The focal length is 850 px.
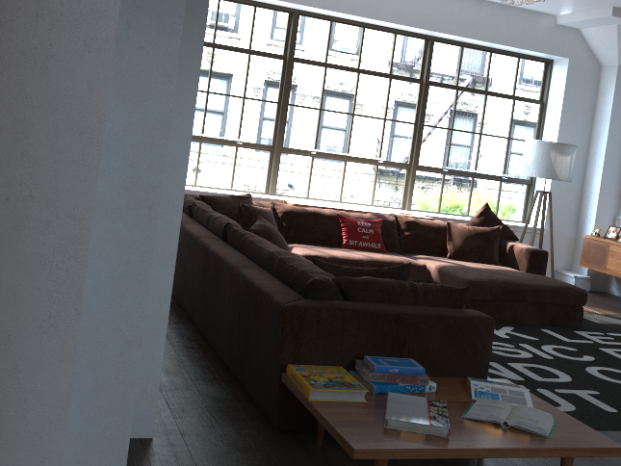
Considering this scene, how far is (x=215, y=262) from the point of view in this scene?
4835 mm

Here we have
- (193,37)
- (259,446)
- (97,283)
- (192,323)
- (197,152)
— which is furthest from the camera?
(197,152)

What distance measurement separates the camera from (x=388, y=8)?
861 cm

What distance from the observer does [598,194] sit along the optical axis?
9383 mm

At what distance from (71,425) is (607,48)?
8032 mm

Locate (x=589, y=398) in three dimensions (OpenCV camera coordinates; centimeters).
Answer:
(160, 95, 487)

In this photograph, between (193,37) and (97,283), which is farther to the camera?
(193,37)

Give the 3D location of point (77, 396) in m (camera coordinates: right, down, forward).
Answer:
(-0.71, 0.50, 2.70)

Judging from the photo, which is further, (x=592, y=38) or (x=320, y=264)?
(x=592, y=38)

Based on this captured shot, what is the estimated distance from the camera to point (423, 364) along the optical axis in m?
3.85

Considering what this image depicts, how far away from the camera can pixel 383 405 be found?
334 cm

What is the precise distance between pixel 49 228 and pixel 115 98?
1.32 m

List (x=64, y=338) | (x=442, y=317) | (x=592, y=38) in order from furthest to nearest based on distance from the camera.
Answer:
(x=592, y=38), (x=442, y=317), (x=64, y=338)

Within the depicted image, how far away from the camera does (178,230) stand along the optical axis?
3377 mm

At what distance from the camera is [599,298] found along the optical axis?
8.95 meters

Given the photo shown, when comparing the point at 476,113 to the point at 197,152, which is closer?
the point at 197,152

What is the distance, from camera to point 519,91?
9.64 metres

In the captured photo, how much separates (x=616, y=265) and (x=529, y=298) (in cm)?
242

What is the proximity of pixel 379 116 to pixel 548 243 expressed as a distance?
2.44m

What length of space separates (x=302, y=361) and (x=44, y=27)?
2533 millimetres

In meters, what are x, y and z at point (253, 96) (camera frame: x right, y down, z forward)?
(-0.58, -1.39, 8.67)

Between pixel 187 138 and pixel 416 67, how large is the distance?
6262 mm

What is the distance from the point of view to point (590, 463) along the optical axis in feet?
12.4
